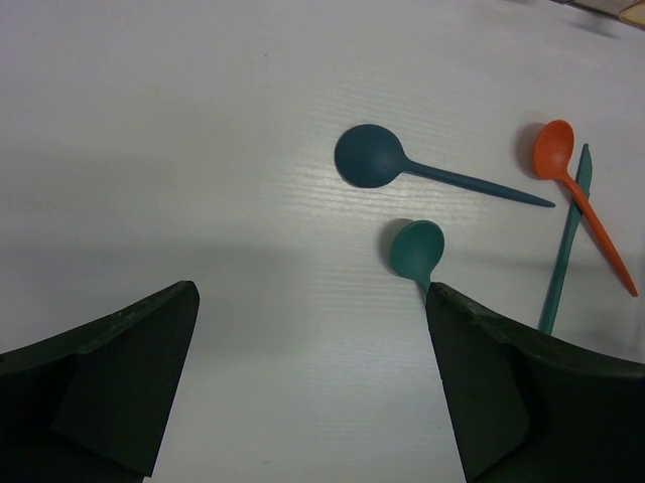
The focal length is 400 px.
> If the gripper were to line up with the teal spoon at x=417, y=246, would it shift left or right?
Right
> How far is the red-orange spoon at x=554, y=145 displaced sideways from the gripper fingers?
17 centimeters to the right
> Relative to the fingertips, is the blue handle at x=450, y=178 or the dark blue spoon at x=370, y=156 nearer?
The dark blue spoon
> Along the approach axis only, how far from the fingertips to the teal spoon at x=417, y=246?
9 centimeters
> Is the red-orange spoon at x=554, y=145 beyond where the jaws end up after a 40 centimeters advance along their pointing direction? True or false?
False
